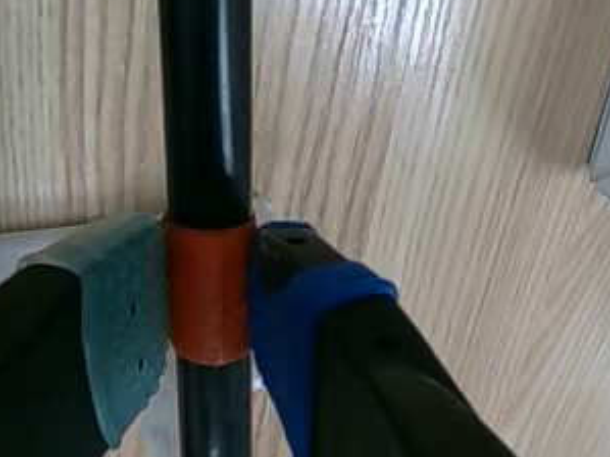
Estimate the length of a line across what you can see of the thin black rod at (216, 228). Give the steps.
Actual size ≈ 1.1 cm
Opposite edges: (166, 228), (249, 228)
Size in the image = 249 - 166 = 83 px
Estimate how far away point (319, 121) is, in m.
0.192
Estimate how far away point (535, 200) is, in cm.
23.7
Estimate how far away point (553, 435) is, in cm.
32.1
